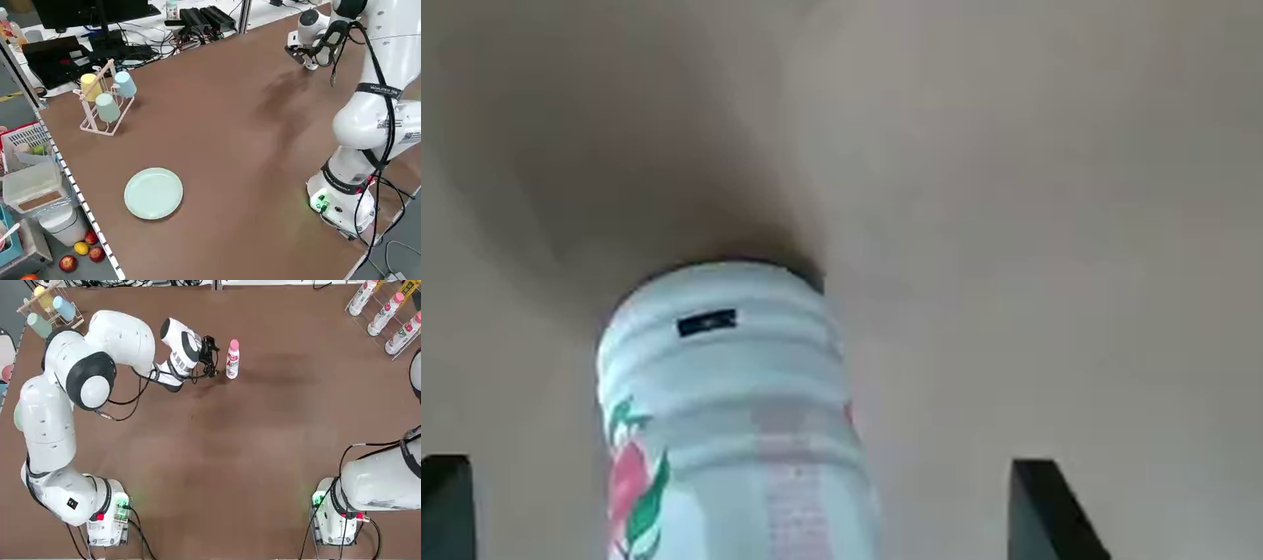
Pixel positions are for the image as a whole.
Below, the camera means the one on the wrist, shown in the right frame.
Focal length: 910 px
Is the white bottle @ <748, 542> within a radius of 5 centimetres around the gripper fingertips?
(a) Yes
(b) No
(a) Yes
